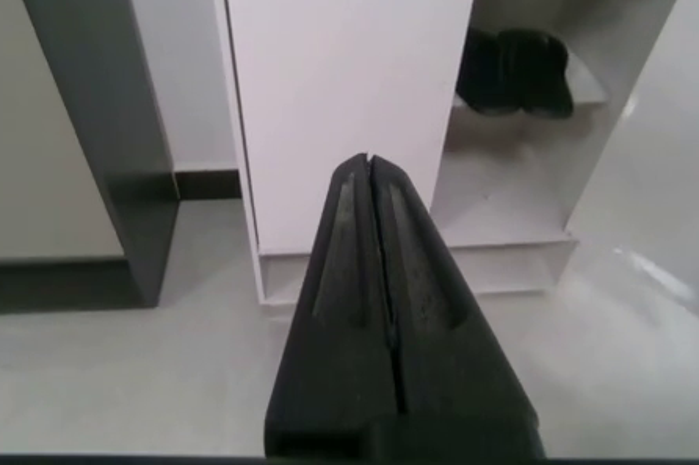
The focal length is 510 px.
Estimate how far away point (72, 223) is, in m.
0.65
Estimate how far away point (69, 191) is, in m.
0.61
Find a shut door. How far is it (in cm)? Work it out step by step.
Position in the image: (345, 63)
Opposite edges: (235, 81), (455, 81)
Size in the image = 455 − 235 = 220 px
Real size ≈ 22.9 cm
Depth = focal length × real size / size in the image = 510 × 22.9 / 220 = 53.1 cm
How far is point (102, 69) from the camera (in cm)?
61.6
